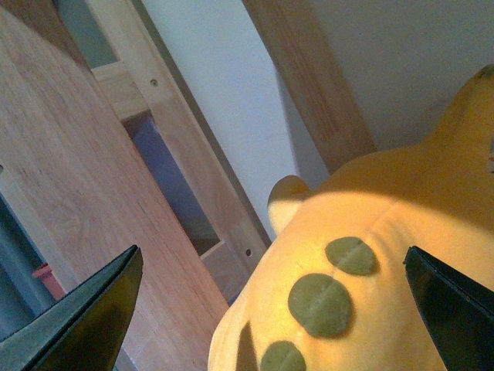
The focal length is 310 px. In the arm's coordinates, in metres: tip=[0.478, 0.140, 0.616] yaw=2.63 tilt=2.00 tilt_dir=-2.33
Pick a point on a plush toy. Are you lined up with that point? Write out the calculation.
Plush toy: at (363, 278)
Going straight down, the gripper lands at: (323, 359)
Error right in the image ≈ 0.027 m
Error up in the image ≈ 0.015 m
Image right, in the arm's axes = (cos(yaw), sin(yaw)) = (cos(2.63), sin(2.63)) = (-0.872, 0.490)
Image up, in the arm's axes = (-sin(yaw), cos(yaw)) = (-0.490, -0.872)
Move = error right · image right + error up · image up = 0.027 · (-0.872, 0.490) + 0.015 · (-0.490, -0.872) = (-0.031, 0.000) m
Goal = tip + move = (0.478, 0.140) + (-0.031, 0.000) = (0.447, 0.140) m
Length of the move = √((-0.031)² + 0.000²) = 0.031 m
Lined up (within 0.02 m)? 0.031 ≥ 0.02, so no
